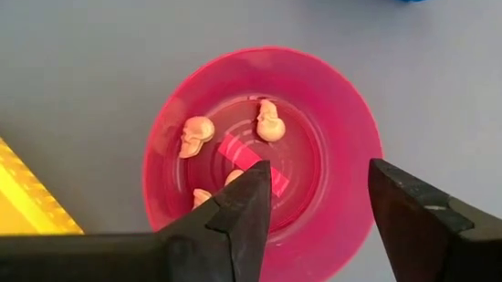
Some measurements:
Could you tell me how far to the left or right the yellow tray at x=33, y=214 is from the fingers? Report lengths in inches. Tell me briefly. Close to 3.7 inches left.
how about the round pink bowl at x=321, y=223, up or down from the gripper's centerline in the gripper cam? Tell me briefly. That's a move down.
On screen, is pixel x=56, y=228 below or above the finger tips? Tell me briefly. In the picture, pixel x=56, y=228 is below the finger tips.
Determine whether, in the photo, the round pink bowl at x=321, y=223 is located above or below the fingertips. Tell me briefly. In the photo, the round pink bowl at x=321, y=223 is below the fingertips.
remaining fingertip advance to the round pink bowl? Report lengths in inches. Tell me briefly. 2.1 inches ahead.
